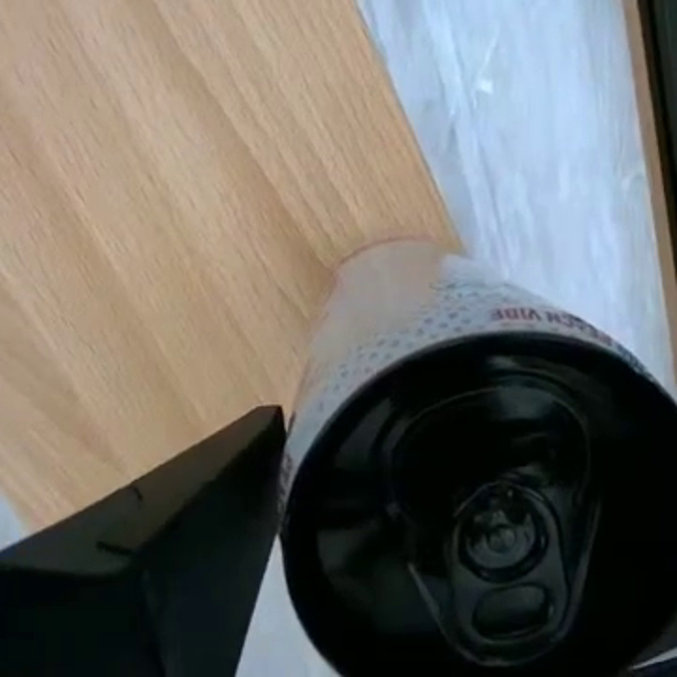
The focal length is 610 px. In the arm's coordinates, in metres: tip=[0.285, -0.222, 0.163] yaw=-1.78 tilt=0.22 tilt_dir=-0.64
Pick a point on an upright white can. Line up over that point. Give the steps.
Upright white can: pixel (493, 491)
Where the gripper would land: (459, 442)
Offset right in the picture ≈ -0.002 m
Offset up in the picture ≈ 0.005 m (as if seen from straight overhead; perspective puts the point's pixel below the landing spot)
Picture right, in the arm's axes = (cos(yaw), sin(yaw)) = (cos(-1.78), sin(-1.78)) = (-0.208, -0.978)
Picture up, in the arm's axes = (-sin(yaw), cos(yaw)) = (0.978, -0.208)
Move = offset right × picture right + offset up × picture up = -0.002 × (-0.208, -0.978) + 0.005 × (0.978, -0.208) = (0.005, 0.001) m
New position = tip + move = (0.285, -0.222) + (0.005, 0.001) = (0.290, -0.221) m
Length of the move = √(0.005² + 0.001²) = 0.005 m
Lined up before the move (within 0.02 m)? 0.005 < 0.02, so yes
